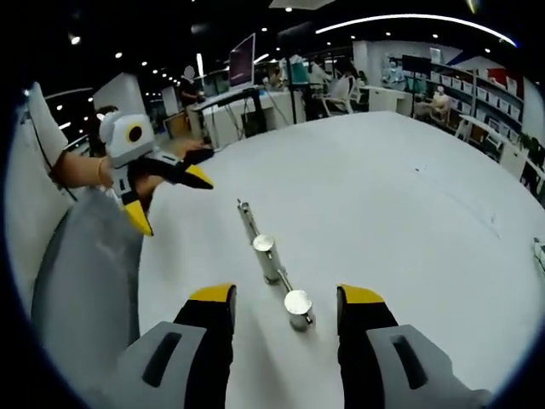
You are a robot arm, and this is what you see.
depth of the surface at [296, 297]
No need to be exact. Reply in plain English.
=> In camera coordinates, the surface at [296, 297] has a depth of 115 millimetres.
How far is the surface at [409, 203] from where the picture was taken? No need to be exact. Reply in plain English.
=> In this image, the depth of the surface at [409, 203] is roughly 249 millimetres.
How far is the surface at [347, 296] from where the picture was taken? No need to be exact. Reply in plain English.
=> The surface at [347, 296] sits 87 millimetres from the camera.
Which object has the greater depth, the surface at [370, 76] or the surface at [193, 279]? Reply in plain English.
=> Of the pair the surface at [370, 76] and the surface at [193, 279], the one farther out is the surface at [370, 76].
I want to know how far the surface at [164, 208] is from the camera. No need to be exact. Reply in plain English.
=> The surface at [164, 208] appears at a camera distance of 342 millimetres.
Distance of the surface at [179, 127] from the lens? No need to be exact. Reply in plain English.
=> The z-distance from the camera to the surface at [179, 127] is 3752 millimetres.
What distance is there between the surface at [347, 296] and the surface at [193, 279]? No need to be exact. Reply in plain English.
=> The surface at [193, 279] lies at a distance from the surface at [347, 296] of about 194 millimetres.
